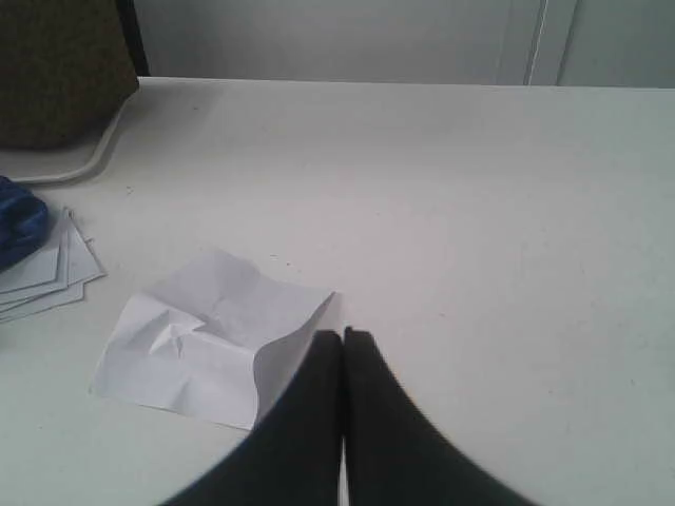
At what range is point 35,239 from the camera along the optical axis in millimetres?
406

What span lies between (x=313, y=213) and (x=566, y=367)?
0.751 feet

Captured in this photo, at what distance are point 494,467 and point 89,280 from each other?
0.294 m

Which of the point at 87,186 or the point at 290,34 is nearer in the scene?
the point at 87,186

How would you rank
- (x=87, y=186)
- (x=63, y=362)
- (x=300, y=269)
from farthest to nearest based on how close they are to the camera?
1. (x=87, y=186)
2. (x=300, y=269)
3. (x=63, y=362)

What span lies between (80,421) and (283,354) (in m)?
0.115

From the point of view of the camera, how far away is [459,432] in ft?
0.911

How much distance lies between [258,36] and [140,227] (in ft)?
2.559

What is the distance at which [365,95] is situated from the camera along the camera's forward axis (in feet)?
2.158

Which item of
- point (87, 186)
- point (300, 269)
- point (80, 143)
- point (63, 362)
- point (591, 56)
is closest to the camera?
point (63, 362)

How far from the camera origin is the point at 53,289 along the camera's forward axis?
369 mm

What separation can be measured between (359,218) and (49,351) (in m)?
0.245

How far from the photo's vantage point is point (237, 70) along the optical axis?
3.770ft

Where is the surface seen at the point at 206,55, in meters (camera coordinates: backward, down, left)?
(-1.136, -0.380, 0.282)

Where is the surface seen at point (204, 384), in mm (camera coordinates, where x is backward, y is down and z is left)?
(-297, 88, 75)

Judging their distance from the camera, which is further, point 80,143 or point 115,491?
point 80,143

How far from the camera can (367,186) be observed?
48.6 centimetres

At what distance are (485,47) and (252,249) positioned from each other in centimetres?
86.8

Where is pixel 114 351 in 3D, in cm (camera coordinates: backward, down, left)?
(-31.4, 7.3, 13.3)

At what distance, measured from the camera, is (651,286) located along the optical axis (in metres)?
0.372

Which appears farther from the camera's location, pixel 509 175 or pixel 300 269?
pixel 509 175

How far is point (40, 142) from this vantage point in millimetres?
524

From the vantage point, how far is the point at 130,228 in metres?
0.432
